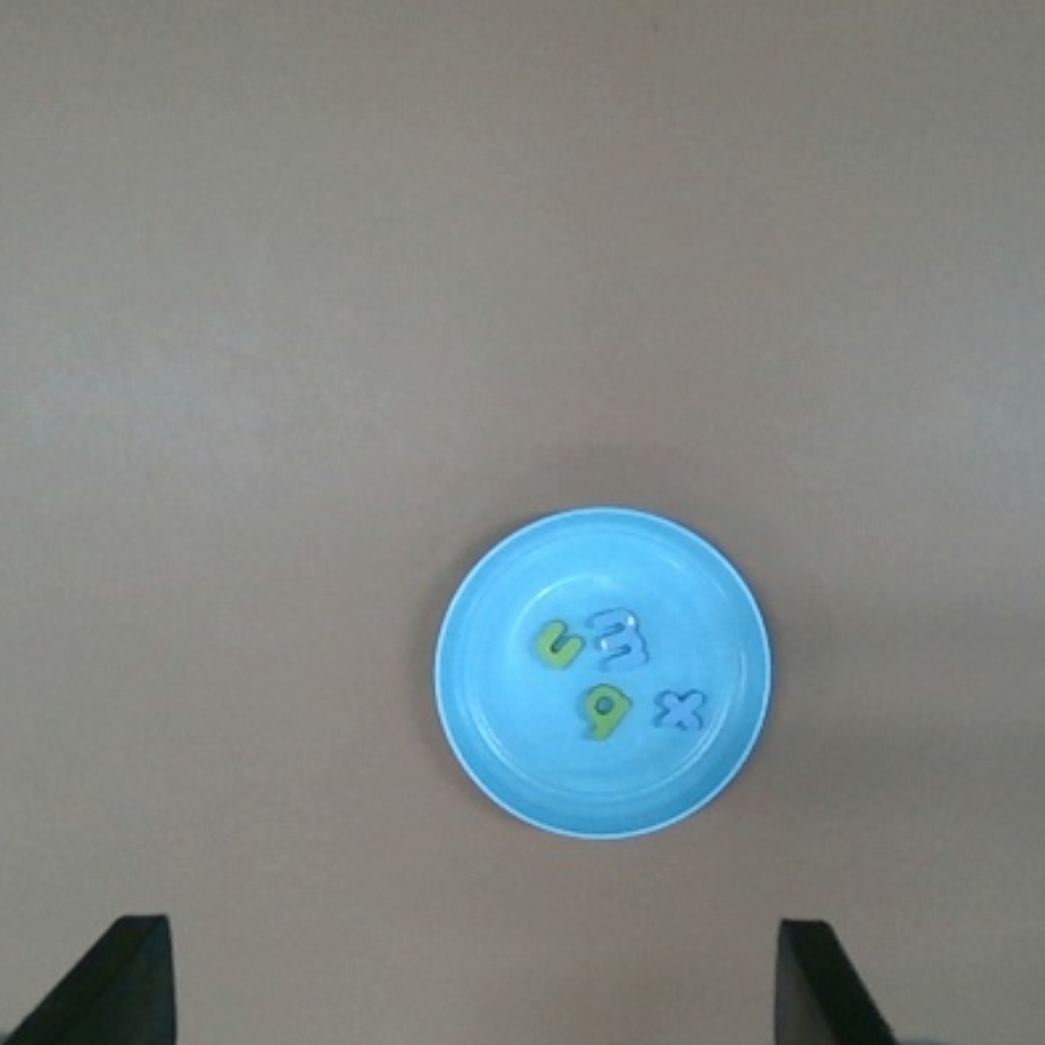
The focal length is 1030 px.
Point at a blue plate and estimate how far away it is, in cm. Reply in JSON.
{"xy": [602, 653], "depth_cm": 62.7}
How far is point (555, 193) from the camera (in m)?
0.607
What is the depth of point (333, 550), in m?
0.625
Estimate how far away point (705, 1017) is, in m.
0.657
